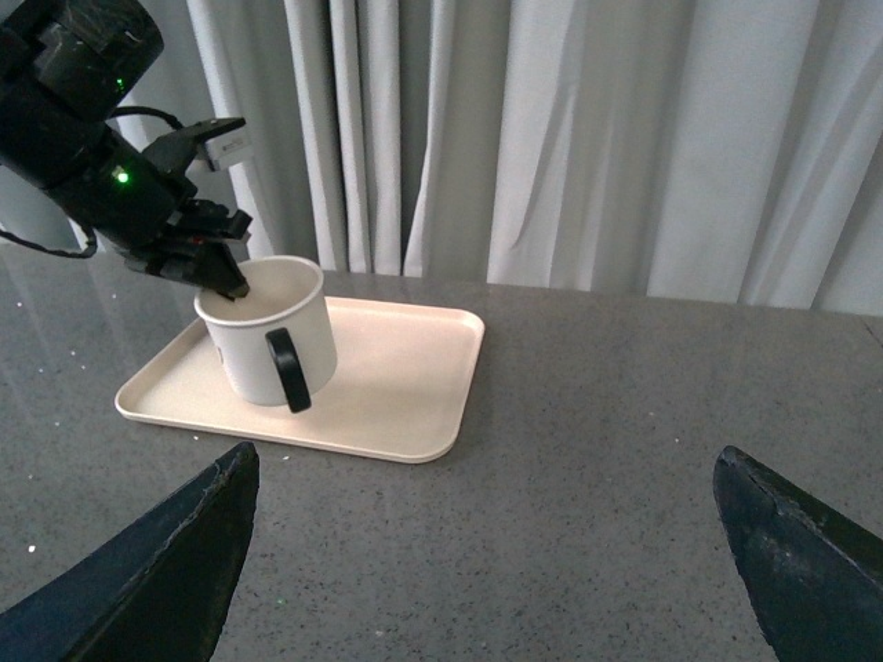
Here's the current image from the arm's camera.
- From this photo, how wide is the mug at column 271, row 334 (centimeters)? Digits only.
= 8.9
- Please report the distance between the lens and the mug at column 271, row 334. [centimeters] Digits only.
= 39.6
